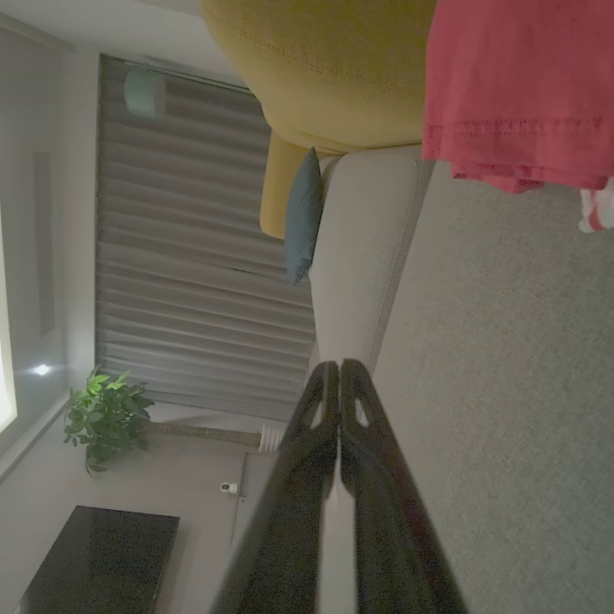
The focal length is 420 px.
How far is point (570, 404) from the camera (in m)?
0.18
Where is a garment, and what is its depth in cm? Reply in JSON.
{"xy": [568, 82], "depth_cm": 14.3}
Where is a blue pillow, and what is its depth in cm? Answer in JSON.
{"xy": [306, 193], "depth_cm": 173.7}
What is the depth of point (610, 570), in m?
0.15
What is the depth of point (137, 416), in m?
3.59
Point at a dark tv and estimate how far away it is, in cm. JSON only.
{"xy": [101, 568], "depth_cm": 254.0}
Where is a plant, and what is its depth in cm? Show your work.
Location: (106, 408)
Edges: (99, 471), (114, 379)
Size in pixels = √((114 - 99)² + (471 - 379)²) = 93 px
Actual size ≈ 75.9 cm
Distance from the camera = focal length · actual size / size in pixels = 420 · 75.9 / 93 = 342.8 cm
